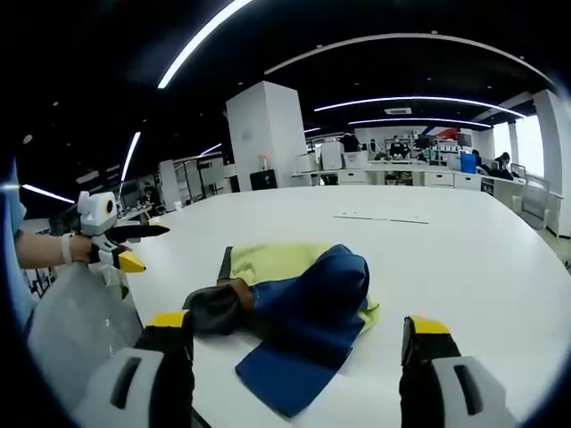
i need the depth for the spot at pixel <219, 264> About 15.6 in.
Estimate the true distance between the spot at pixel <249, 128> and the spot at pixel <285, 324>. About 131.1 in.
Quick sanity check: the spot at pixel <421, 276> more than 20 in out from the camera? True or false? False.
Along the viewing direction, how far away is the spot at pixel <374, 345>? About 6.3 in.
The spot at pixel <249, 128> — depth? About 112.2 in.
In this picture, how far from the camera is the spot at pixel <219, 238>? About 22.1 in.
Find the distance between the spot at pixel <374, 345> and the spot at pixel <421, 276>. About 5.8 in.
